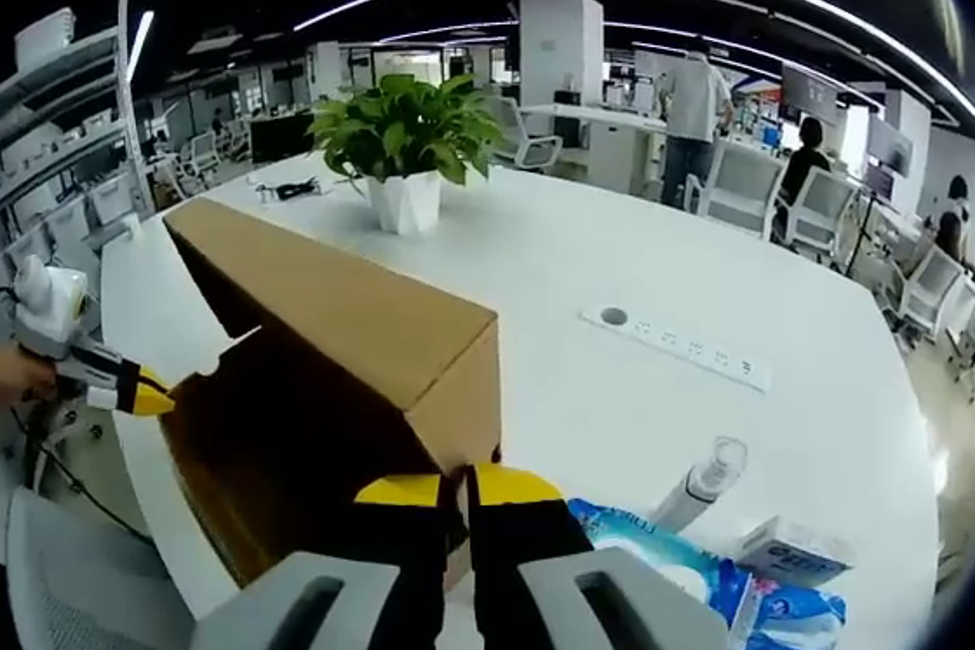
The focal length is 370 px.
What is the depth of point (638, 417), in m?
0.347
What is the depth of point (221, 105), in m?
4.950
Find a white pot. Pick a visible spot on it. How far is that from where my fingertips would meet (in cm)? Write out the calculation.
Where the fingertips would meet: at (488, 454), depth ≈ 12.8 cm
White pot: at (404, 201), depth ≈ 68.4 cm
Ahead = object depth - fingertip depth = 68.4 - 12.8 = 55.6 cm
Right of the fingertips ≈ -11.3 cm
Down from the fingertips ≈ -25.4 cm
Total distance = √(ahead² + right² + down²) = √(55.6² + (-11.3)² + (-25.4)²) = 62.2 cm
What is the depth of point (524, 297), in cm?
53.9
